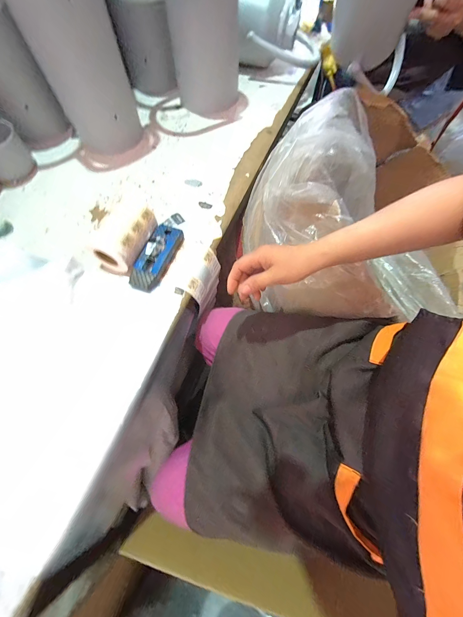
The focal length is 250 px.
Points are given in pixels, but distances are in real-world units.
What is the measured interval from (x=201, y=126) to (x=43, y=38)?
33.2 centimetres

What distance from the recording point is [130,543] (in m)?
0.446

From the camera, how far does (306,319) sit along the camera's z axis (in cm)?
51.6

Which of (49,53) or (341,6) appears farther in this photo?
(341,6)

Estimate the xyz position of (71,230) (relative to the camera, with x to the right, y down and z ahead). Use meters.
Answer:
(-0.331, -0.162, 0.516)

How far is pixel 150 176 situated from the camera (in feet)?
1.893

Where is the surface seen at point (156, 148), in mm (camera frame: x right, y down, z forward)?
(-186, -402, 620)

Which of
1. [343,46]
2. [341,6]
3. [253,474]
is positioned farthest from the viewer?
[343,46]

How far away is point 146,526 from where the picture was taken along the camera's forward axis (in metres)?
0.471

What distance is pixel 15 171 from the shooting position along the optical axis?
1.798 ft

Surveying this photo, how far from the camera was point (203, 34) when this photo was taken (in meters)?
0.597

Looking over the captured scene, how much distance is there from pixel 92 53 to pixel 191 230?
1.220ft

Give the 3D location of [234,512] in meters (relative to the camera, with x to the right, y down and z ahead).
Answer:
(0.006, 0.325, 0.397)

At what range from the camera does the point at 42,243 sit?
0.494 m

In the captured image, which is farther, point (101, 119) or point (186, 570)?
point (101, 119)

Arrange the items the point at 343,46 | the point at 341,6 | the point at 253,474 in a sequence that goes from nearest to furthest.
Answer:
the point at 253,474 < the point at 341,6 < the point at 343,46

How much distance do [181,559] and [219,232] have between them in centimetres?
61.1

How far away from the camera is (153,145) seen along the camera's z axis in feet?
2.051

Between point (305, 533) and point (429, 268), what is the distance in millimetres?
688

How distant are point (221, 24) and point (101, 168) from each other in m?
0.440

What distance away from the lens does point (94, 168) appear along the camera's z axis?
1.946 ft

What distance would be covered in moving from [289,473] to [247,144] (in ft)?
2.368

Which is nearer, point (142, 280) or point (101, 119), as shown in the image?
point (142, 280)
